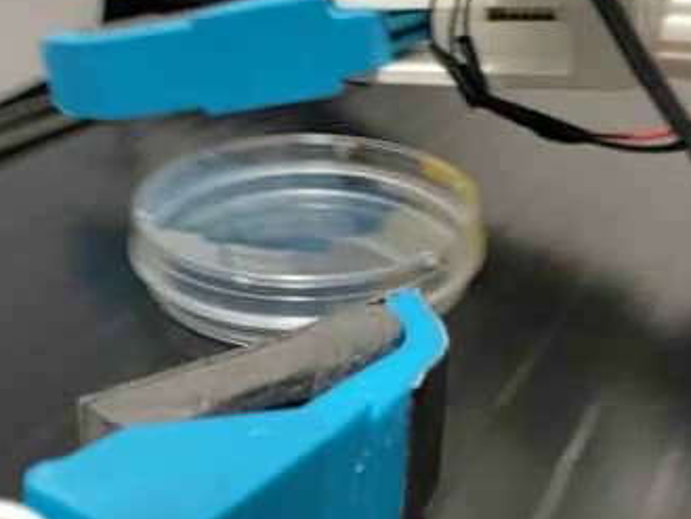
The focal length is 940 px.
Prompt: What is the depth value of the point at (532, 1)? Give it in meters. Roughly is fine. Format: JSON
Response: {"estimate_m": 0.26}

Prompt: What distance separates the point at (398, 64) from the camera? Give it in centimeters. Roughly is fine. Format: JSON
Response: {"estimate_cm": 29}

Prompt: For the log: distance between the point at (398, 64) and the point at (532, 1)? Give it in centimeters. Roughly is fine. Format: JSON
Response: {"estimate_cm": 5}

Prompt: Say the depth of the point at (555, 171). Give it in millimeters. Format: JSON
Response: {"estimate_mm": 320}

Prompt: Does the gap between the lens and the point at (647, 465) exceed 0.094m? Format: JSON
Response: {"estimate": true}

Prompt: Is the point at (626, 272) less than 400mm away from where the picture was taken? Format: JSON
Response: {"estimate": true}

